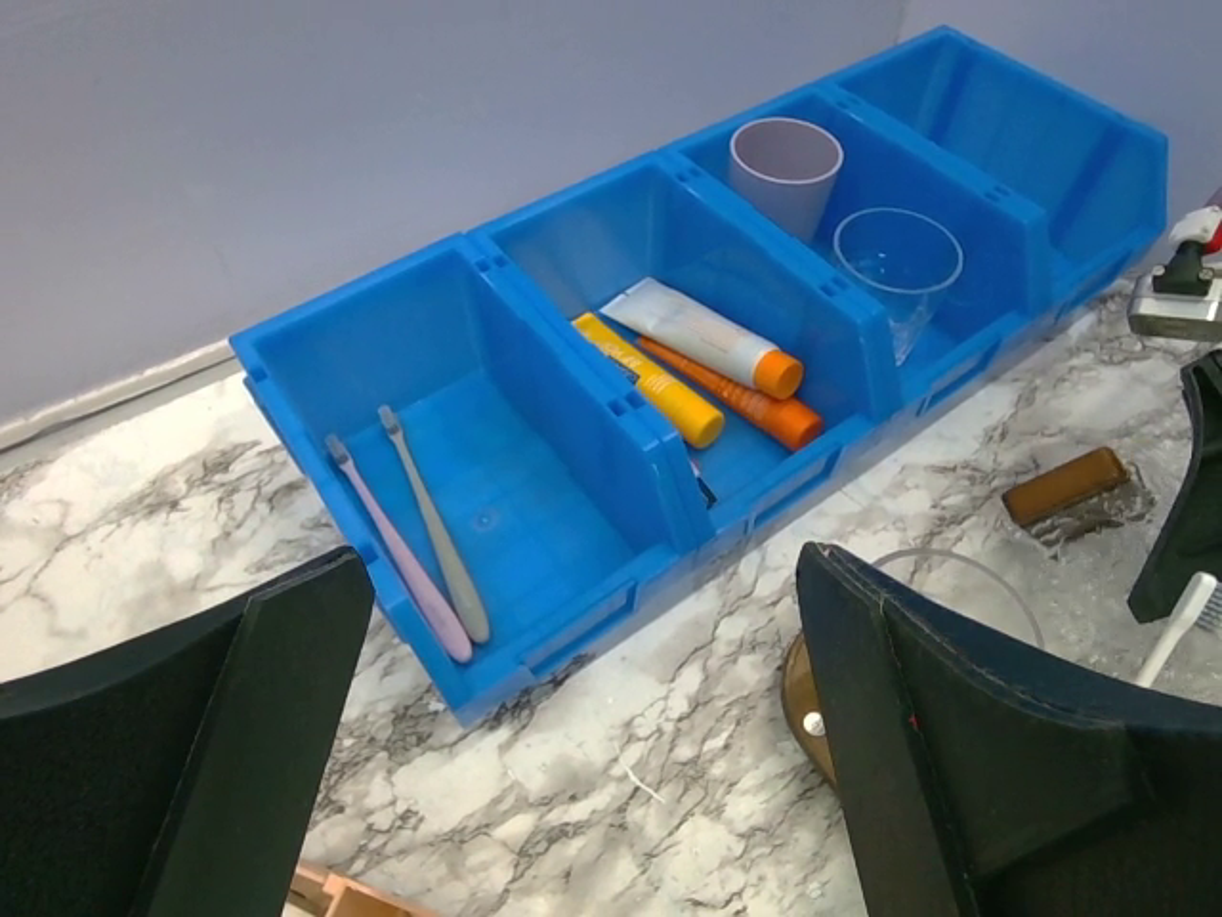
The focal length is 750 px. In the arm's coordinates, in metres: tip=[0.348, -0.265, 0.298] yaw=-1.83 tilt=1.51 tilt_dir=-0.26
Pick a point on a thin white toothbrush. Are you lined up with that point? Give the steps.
Thin white toothbrush: at (464, 597)
Spot straight below the gripper: (600, 838)
Gap right in the picture ≈ -0.079 m
Gap up in the picture ≈ 0.125 m
Picture right, in the arm's axes = (cos(yaw), sin(yaw)) = (cos(-1.83), sin(-1.83)) = (-0.256, -0.967)
Picture up, in the arm's axes = (-sin(yaw), cos(yaw)) = (0.967, -0.256)
Move = gap right × picture right + gap up × picture up = -0.079 × (-0.256, -0.967) + 0.125 × (0.967, -0.256) = (0.141, 0.044) m
Target = tip + move = (0.348, -0.265) + (0.141, 0.044) = (0.489, -0.221) m
Distance to move = √(0.141² + 0.044²) = 0.148 m
Lined up (within 0.02 m)? 0.148 ≥ 0.02, so no
